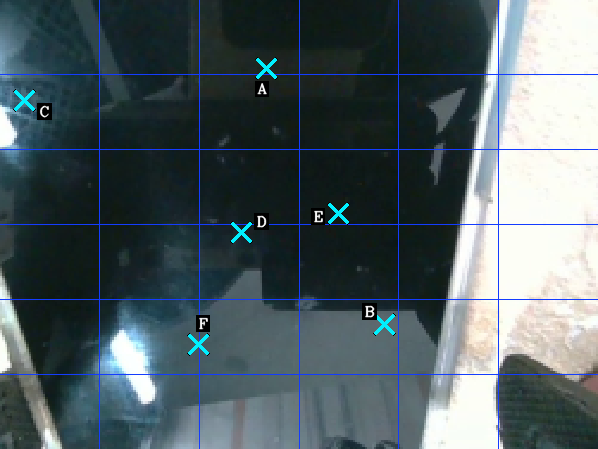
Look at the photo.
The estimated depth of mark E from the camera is 80 mm.
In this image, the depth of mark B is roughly 90 mm.
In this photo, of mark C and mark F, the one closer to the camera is mark C.
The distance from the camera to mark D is 80 mm.
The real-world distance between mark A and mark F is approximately 50 mm.
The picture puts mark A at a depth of 70 mm.
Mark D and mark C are 38 mm apart.
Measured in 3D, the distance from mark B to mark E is 24 mm.
